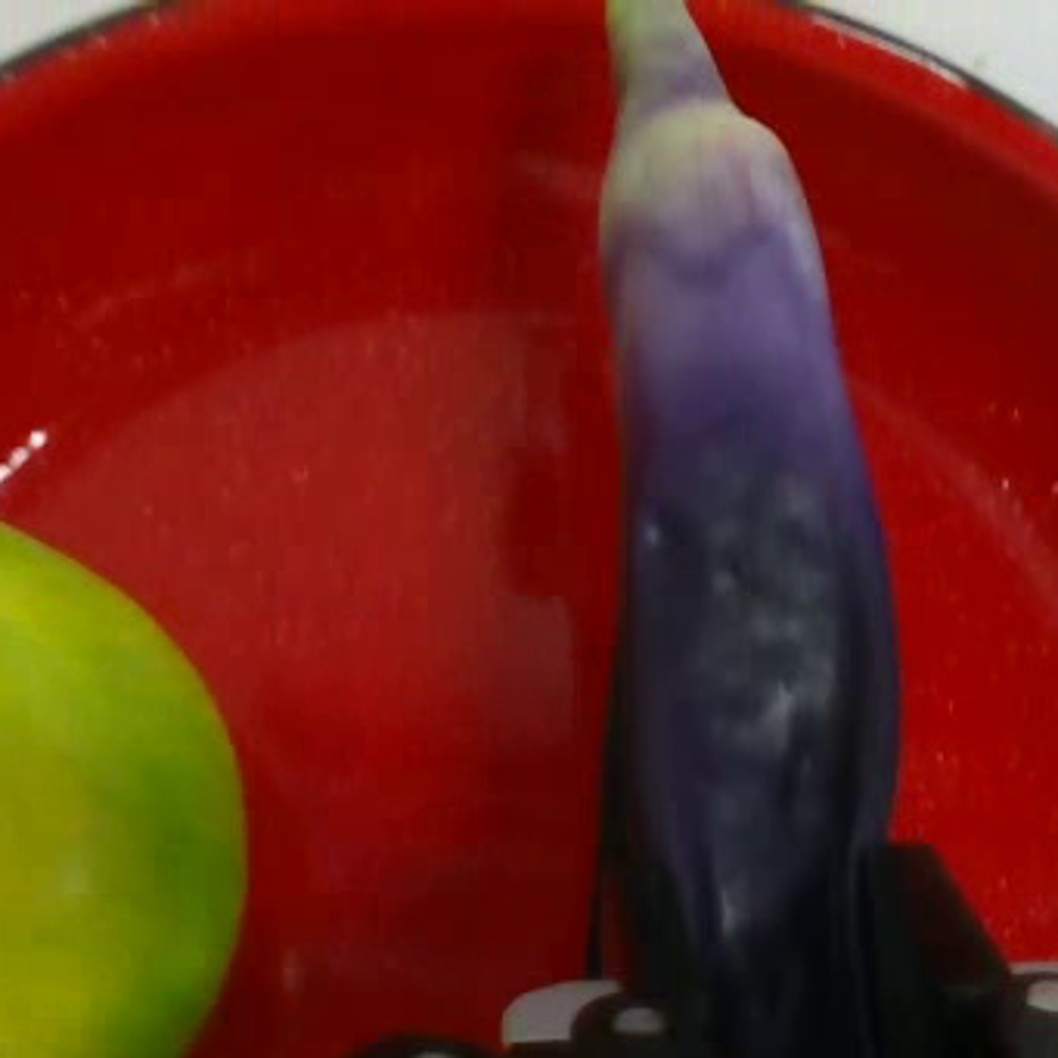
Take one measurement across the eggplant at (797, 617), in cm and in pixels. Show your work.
True span: about 2.8 cm
Opposite edges: (621, 628), (894, 612)
Apparent span = sqrt((894 - 621)^2 + (628 - 612)^2) = 273 px
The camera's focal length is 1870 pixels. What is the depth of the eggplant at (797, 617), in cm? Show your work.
Distance = focal length * true span / apparent span = 1870 * 2.8 / 273 = 19.2 cm
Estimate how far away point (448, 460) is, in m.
0.269
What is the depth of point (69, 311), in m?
0.265
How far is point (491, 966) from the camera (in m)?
0.256
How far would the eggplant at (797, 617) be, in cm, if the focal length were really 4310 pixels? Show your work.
Distance = focal length * true span / apparent span = 4310 * 2.8 / 273 = 44.2 cm
